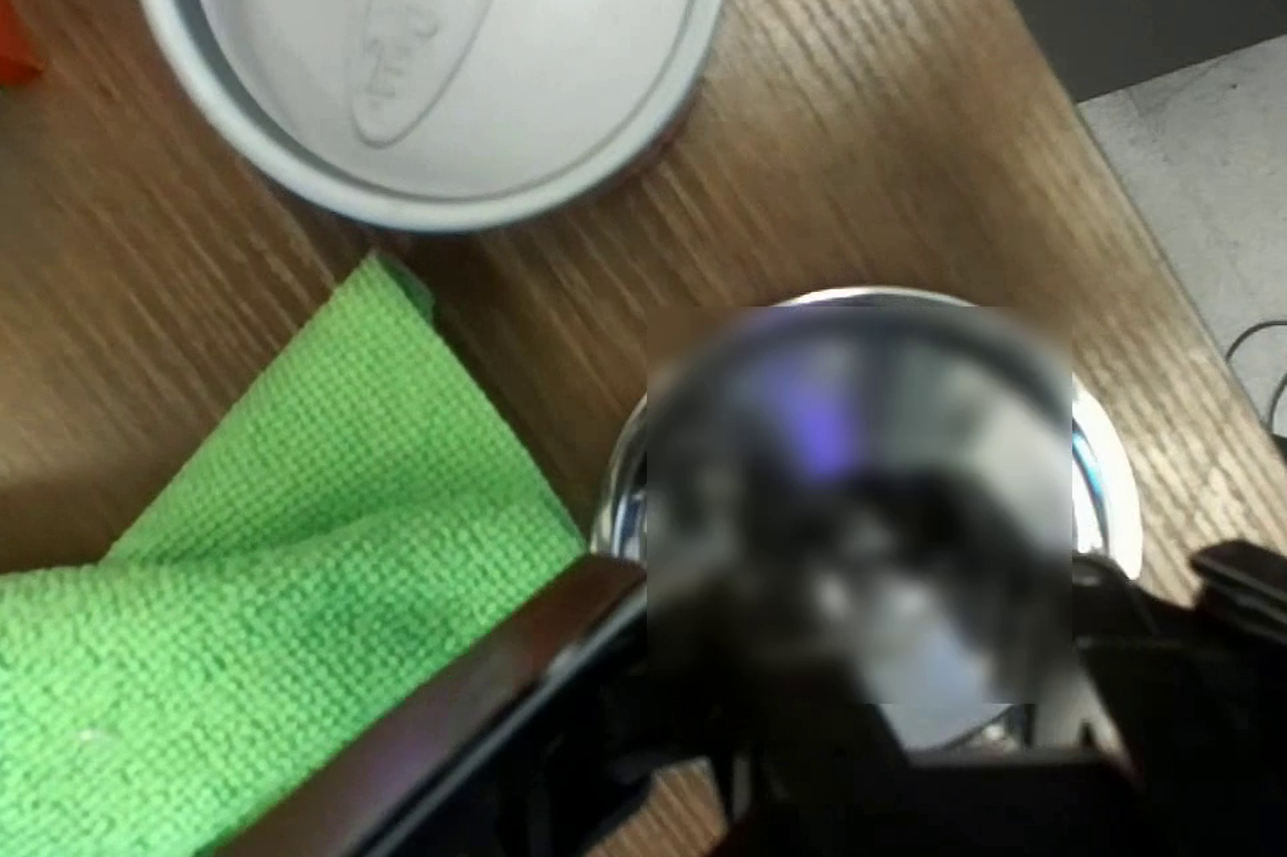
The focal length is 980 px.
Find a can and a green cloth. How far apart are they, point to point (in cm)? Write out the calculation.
Can: pixel (439, 71), depth ≈ 11.6 cm
Green cloth: pixel (251, 656), depth ≈ 14.2 cm
Offset in the image plane ≈ 8.3 cm
Depth offset = 14.2 - 11.6 = 2.6 cm
Straight-line distance = √(offset in the image plane² + depth offset²) = √(8.3² + 2.6²) = 8.7 cm
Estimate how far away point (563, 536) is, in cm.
15.9
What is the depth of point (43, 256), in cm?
17.3
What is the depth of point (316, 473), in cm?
16.0
